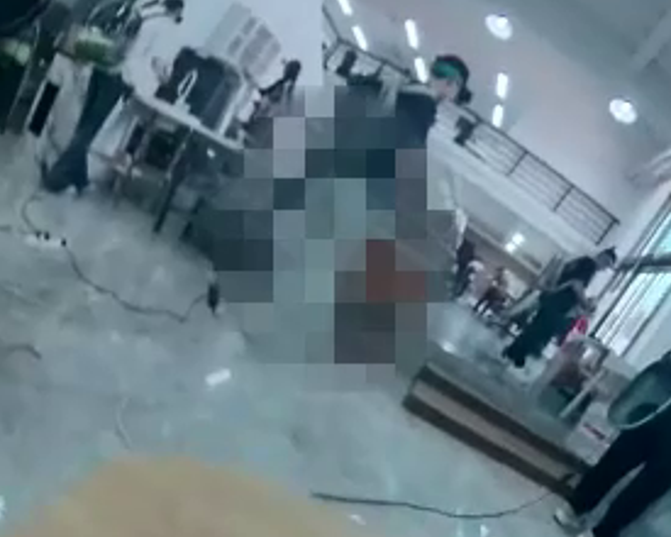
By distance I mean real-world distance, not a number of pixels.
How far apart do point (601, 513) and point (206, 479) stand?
2102mm

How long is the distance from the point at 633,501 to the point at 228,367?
216.9cm

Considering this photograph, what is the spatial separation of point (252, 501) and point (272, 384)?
1.327 m

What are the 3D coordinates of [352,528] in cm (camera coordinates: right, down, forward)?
(-0.5, 35.9, 45.9)

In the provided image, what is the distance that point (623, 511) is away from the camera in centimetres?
121.8

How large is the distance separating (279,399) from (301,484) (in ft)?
1.685

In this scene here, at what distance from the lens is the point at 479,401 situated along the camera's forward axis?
2246mm

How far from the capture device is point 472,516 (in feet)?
4.224

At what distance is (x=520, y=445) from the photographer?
201.3 centimetres

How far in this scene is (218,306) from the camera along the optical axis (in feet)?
7.593

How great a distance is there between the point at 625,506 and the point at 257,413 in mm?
1914

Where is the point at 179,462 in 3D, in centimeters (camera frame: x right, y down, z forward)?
(-22.9, 23.6, 48.5)

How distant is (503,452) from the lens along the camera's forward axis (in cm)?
187.9

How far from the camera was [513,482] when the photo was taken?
169.5 centimetres

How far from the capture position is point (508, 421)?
7.075 ft

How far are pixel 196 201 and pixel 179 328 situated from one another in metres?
1.709

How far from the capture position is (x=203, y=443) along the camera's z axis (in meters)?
1.214

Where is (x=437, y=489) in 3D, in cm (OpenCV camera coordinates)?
(39.5, 97.4, 142.6)
